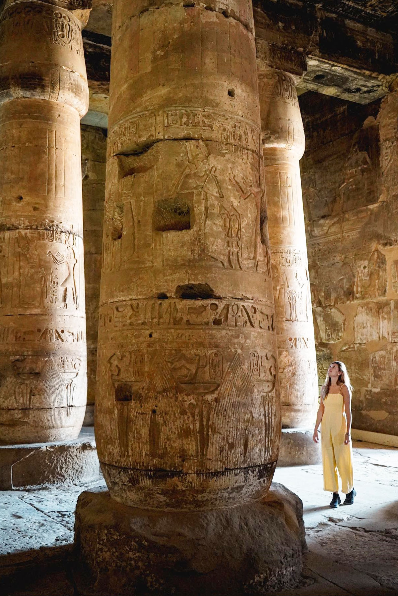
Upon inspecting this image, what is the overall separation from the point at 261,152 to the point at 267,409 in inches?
64.8

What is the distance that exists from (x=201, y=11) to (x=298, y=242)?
13.4ft

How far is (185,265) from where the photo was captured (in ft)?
10.0

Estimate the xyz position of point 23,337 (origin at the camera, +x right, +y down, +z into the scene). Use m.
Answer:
(-1.80, 0.41, 5.49)

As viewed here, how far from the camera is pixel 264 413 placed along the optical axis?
10.1ft

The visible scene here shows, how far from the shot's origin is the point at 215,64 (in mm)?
3271

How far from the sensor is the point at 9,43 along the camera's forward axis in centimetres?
580

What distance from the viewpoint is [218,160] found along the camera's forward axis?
315 cm

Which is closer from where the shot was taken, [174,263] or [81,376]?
[174,263]

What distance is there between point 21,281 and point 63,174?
4.19 feet

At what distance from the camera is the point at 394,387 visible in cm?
834

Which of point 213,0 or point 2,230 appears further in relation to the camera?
point 2,230

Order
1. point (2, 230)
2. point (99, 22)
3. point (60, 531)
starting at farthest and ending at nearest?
1. point (99, 22)
2. point (2, 230)
3. point (60, 531)

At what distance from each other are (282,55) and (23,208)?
4.37 m

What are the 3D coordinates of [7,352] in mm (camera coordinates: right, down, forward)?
(-1952, 559, 5449)

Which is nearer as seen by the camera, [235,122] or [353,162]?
[235,122]

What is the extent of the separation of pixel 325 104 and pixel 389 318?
446 cm

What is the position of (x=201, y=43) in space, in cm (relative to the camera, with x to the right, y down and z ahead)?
(2, -155, 327)

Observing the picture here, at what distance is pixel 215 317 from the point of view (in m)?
3.00

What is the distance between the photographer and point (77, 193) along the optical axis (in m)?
6.03

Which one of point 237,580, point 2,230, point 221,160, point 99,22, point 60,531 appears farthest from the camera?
point 99,22

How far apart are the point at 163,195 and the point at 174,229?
0.21 metres

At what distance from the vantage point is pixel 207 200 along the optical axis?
10.2ft
